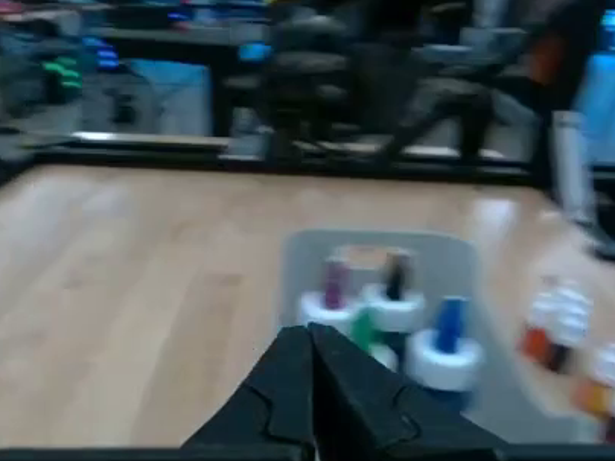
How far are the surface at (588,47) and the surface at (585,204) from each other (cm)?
20.0

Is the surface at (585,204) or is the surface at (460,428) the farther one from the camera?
surface at (585,204)

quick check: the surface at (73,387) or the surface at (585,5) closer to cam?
surface at (73,387)

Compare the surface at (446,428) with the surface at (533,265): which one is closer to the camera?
surface at (446,428)

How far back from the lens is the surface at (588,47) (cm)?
67.3

